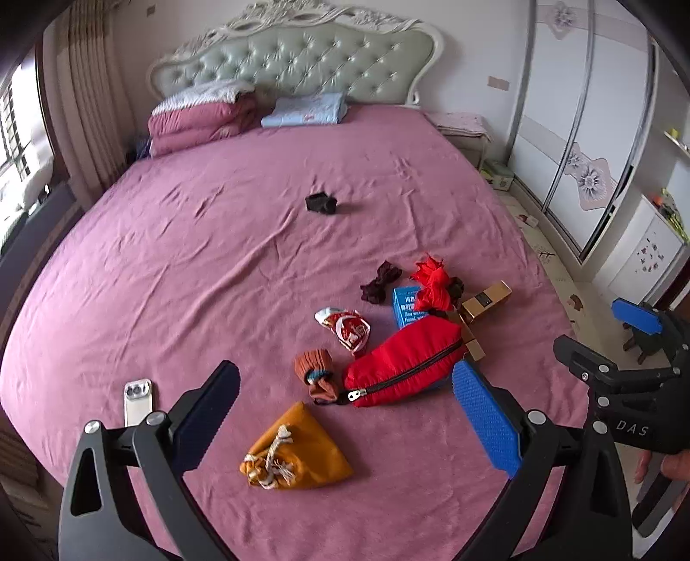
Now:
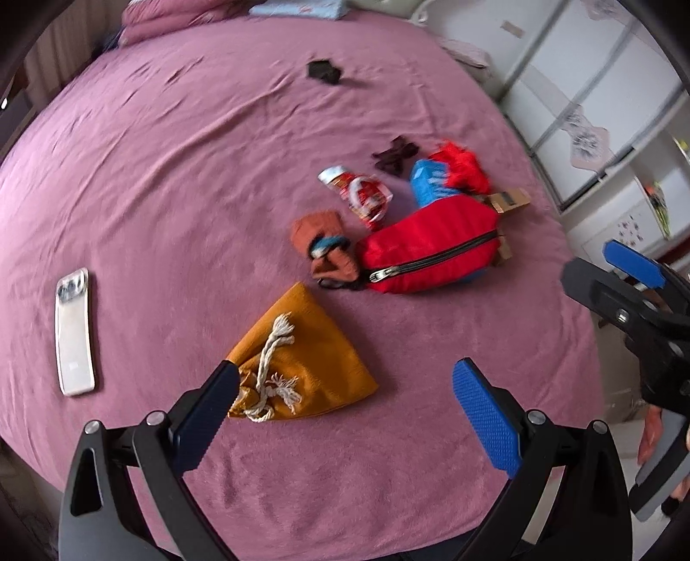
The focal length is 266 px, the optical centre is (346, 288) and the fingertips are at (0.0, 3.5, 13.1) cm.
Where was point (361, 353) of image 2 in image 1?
[342, 449]
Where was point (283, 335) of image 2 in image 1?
[284, 437]
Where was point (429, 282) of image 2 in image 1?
[392, 398]
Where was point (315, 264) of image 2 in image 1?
[311, 388]
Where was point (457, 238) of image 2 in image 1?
[418, 359]
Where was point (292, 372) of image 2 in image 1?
[289, 460]
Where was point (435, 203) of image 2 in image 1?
[403, 330]
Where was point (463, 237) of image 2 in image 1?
[423, 357]
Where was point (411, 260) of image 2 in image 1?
[377, 383]
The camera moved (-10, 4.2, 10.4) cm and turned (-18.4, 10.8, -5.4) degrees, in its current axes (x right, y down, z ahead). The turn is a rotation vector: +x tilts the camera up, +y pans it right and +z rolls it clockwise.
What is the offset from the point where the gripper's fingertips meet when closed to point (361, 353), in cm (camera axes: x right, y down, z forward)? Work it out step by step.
Match in image 1: (342, 449)
Lens distortion: large, but it mostly cancels out here
Without the rotation = (342, 449) rotated by (18.4, -10.8, 5.4) degrees = (284, 347)
Shift in x = 284 - 361 = -77 px
Pixels from centre = 284 - 346 = -62 px
Depth = (focal length · move right - pixels from centre · move ahead) / shift = (266 · (-10) - (-62) · 10.4) / (-77) = (-2660 - (-644.8)) / (-77) = -2015.2 / (-77) = 26.2 cm
Right of the camera = (x - centre x) · depth / focal length = (361 - 346) · 26.2 / 266 = 1.5 cm
Down from the camera = (y - centre y) · depth / focal length = (353 - 288) · 26.2 / 266 = 6.4 cm
From the fingertips = (right, down, depth) - fingertips = (1.5, 6.4, 26.2) - (0.0, 3.5, 13.1) = (1.5, 2.9, 13.1) cm
Between the fingers? no
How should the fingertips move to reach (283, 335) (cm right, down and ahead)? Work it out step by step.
Match in image 1: (284, 437)
Lens distortion: too large to triangulate
Estimated depth ≈ 22.0 cm
Right of the camera ≈ -5.4 cm
Down from the camera ≈ 4.0 cm
From the fingertips = (right, down, depth) - fingertips = (-5.4, 4.0, 22.0) - (0.0, 3.5, 13.1) = (-5.4, 0.5, 8.9) cm
Between the fingers? no
